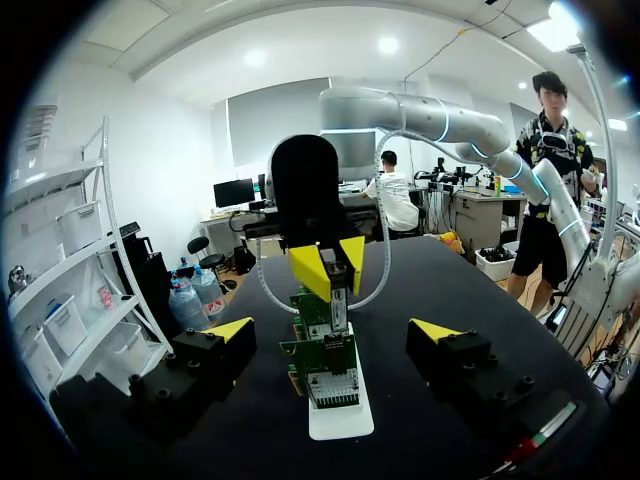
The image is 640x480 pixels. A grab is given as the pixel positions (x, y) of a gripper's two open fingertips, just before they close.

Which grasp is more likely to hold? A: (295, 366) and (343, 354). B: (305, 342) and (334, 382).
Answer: B

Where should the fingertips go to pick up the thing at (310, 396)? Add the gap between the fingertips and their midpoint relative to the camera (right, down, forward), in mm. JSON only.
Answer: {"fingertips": [[278, 359], [367, 359]], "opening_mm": 82, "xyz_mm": [-8, 105, 168]}

